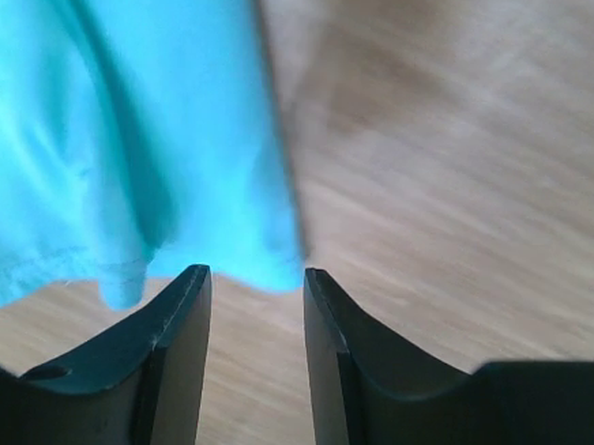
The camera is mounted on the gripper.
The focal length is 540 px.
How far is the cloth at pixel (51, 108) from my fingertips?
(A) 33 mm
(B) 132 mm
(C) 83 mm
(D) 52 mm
(C) 83 mm
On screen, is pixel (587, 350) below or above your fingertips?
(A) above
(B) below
(B) below
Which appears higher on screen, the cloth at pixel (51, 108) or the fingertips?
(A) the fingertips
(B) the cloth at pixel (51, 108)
(B) the cloth at pixel (51, 108)
